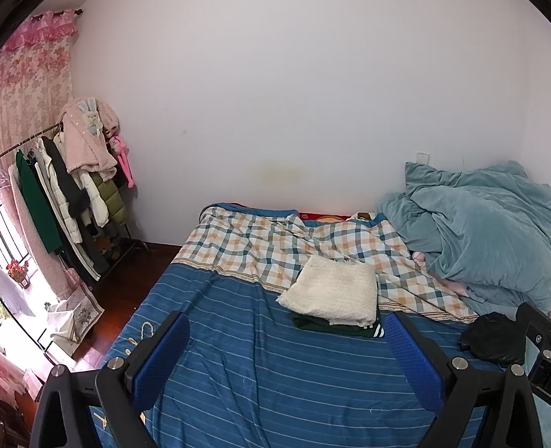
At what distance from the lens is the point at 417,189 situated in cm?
109.9

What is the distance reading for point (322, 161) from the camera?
124.9 centimetres

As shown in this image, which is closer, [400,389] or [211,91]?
[400,389]

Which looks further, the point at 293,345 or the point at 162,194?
the point at 162,194

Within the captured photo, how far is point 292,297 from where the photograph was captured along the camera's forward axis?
789 millimetres

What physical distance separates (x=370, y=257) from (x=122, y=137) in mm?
1763

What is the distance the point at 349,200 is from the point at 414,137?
0.530 metres

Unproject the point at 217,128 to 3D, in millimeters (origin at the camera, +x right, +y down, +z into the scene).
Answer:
(-336, -546, 1262)

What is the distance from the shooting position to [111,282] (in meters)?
1.543

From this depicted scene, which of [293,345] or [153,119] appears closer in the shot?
[293,345]

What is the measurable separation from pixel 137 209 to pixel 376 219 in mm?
1735

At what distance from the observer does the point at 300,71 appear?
1010mm

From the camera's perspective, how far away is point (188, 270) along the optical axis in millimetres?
1007

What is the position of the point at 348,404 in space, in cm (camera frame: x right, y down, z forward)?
(21.2, 52.6, 52.8)

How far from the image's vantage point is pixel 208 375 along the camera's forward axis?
62.3 centimetres

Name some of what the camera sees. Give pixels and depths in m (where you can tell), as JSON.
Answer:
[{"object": "plaid sheet", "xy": [268, 246], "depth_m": 1.156}, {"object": "blue striped bedcover", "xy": [268, 387], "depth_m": 0.597}, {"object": "clothes rack", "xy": [66, 196]}, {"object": "pink floral curtain", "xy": [23, 90]}, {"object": "folded cream knit garment", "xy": [333, 296], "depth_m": 0.778}, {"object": "folded dark green garment", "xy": [343, 329], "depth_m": 0.743}]

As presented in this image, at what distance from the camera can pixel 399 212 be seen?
1.074 m

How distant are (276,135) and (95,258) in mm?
1384
